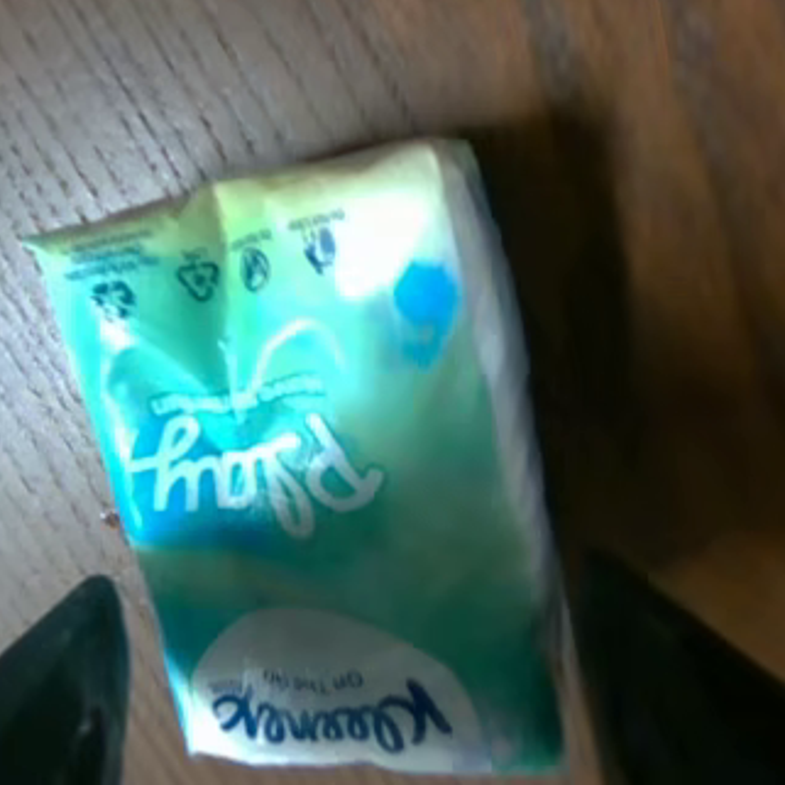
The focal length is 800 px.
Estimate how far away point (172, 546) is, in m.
0.090
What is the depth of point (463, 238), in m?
0.076
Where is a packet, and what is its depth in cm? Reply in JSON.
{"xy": [282, 306], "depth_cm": 8.0}
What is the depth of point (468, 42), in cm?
9.9
